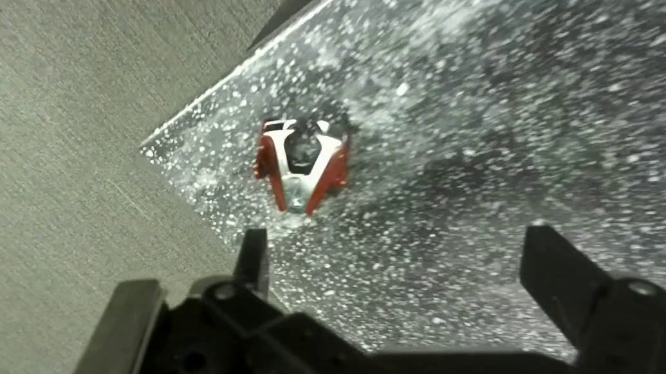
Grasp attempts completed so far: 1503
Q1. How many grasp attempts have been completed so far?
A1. 1503 grasp attempts

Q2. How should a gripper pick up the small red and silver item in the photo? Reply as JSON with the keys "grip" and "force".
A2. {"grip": "pinch it by its two opposite sides", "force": "gentle"}

Q3. How far from the camera would you say point (63, 356) is (mm)?
A3. 1521

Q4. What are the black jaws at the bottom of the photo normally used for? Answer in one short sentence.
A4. They are used for grasping and holding objects.

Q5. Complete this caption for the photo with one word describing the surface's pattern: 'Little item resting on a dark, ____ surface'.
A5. Speckled

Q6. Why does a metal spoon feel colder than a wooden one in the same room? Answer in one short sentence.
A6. Metal conducts heat away from your hand faster than wood does.

